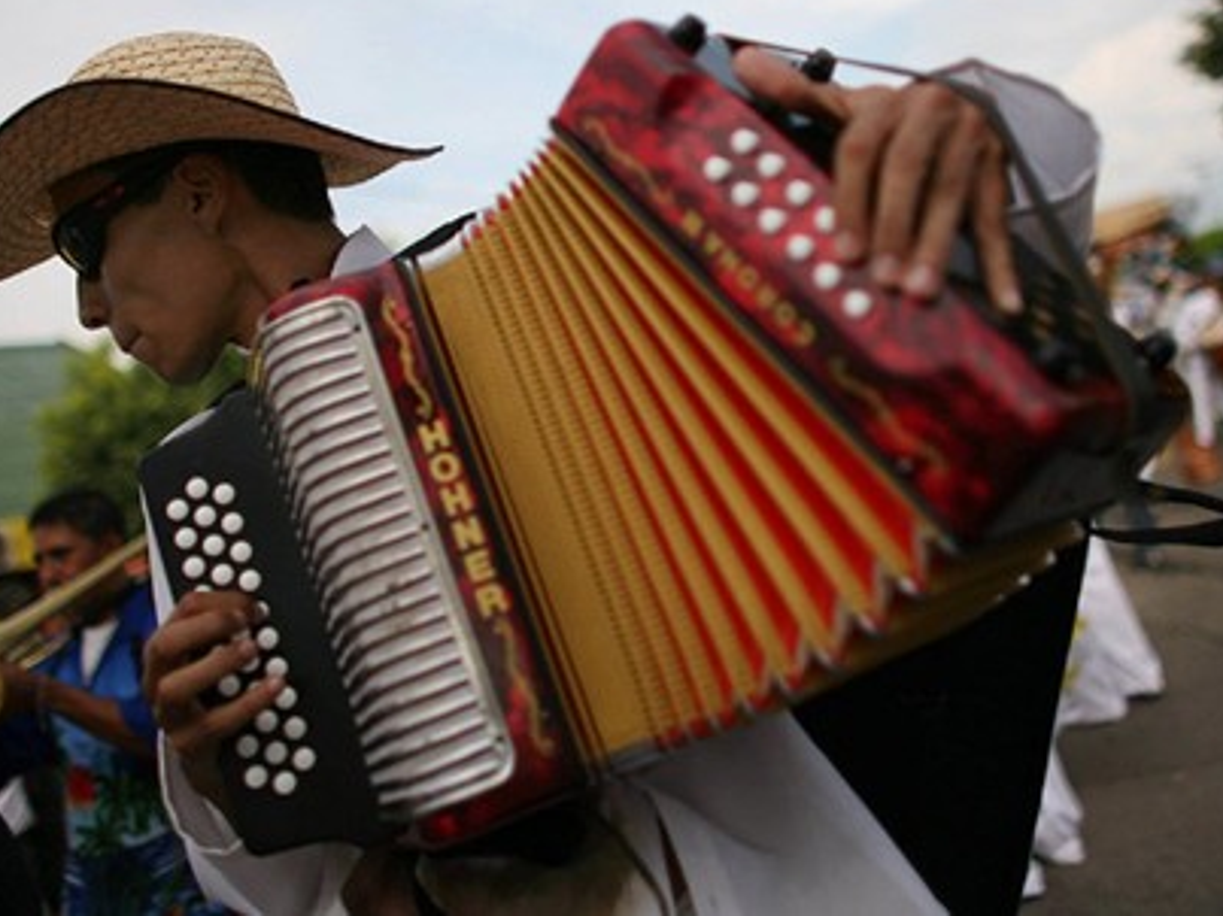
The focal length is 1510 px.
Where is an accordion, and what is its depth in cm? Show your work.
Location: (617, 477)
Edges: (180, 586), (1063, 277)
Apparent size = sqrt((1063 - 180)^2 + (586 - 277)^2) = 936 px
True size ≈ 47.0 cm
Depth = focal length * true size / apparent size = 1510 * 47.0 / 936 = 75.8 cm
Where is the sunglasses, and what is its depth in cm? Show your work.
Location: (101, 210)
Edges: (62, 259), (165, 153)
Apparent size = sqrt((165 - 62)^2 + (259 - 153)^2) = 148 px
True size ≈ 9.7 cm
Depth = focal length * true size / apparent size = 1510 * 9.7 / 148 = 99.0 cm
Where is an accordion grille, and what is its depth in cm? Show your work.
Location: (380, 565)
Edges: (301, 310), (453, 802)
Apparent size = sqrt((453 - 301)^2 + (802 - 310)^2) = 515 px
True size ≈ 26.4 cm
Depth = focal length * true size / apparent size = 1510 * 26.4 / 515 = 77.4 cm
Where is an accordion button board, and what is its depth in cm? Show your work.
Location: (289, 635)
Edges: (204, 417), (326, 835)
Apparent size = sqrt((326 - 204)^2 + (835 - 417)^2) = 435 px
True size ≈ 23.5 cm
Depth = focal length * true size / apparent size = 1510 * 23.5 / 435 = 81.6 cm
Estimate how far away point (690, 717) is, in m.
0.74
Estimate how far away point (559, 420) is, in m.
0.79
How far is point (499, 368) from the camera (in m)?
0.80
